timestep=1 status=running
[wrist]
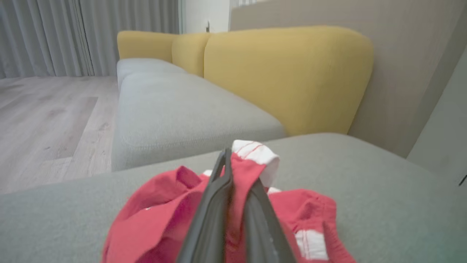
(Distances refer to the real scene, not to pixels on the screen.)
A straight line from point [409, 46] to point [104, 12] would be 3.58 m long.
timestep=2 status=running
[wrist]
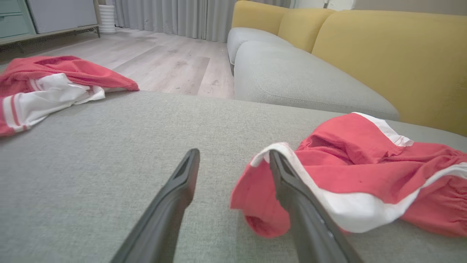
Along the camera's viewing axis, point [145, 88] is 1.22 m out.
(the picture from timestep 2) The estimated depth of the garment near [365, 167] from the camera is 0.16 m.
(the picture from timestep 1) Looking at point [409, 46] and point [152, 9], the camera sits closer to point [409, 46].
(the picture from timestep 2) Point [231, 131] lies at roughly 0.26 m from the camera.
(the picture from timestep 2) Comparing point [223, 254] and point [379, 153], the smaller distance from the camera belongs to point [223, 254].
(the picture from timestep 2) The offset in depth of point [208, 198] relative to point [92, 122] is -0.08 m.
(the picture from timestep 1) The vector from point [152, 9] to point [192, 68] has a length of 2.09 m.
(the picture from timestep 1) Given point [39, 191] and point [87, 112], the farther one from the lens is point [87, 112].
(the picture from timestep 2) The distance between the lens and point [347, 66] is 1.01 m.
